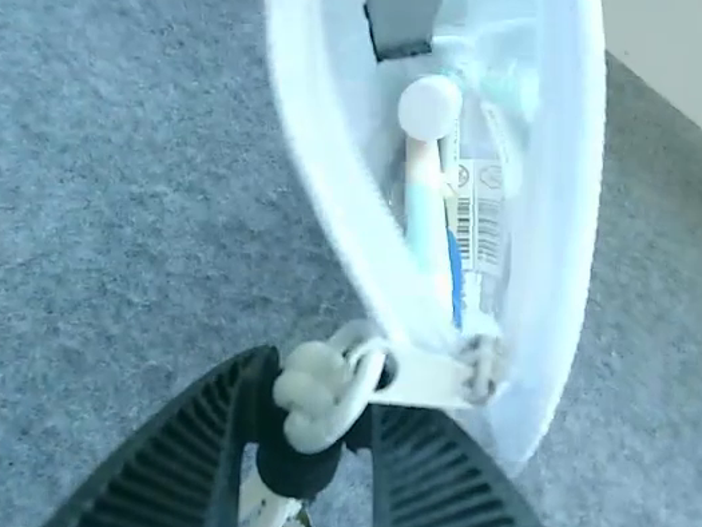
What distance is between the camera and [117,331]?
0.23 meters

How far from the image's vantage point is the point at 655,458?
11.07 inches

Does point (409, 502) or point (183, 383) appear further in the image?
point (183, 383)

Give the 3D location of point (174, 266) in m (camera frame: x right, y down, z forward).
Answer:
(-0.076, 0.001, 0.256)

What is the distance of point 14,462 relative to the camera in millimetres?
202

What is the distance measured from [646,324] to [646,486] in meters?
0.09

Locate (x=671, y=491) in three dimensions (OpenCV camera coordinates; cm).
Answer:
(14.3, 10.1, 27.4)

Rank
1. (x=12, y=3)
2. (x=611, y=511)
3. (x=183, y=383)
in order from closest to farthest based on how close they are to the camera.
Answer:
(x=183, y=383)
(x=611, y=511)
(x=12, y=3)

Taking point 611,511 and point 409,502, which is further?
point 611,511

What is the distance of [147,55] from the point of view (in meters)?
0.31

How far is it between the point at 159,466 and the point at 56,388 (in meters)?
0.15

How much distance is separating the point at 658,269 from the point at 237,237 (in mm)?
239

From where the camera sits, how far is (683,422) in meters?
0.30

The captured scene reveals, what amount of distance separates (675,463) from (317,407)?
0.790 feet

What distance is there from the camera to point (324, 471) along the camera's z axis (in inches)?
4.78

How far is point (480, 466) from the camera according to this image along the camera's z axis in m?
0.09

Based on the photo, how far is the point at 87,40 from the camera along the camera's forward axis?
0.30m

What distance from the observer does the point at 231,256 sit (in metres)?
0.27

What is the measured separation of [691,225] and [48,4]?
39.1 cm

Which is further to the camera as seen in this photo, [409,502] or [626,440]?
[626,440]

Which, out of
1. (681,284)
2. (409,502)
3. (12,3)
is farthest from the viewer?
(681,284)

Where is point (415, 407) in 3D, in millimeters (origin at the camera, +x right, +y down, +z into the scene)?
(11, 25, 108)

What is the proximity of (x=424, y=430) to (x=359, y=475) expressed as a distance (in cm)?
14.5
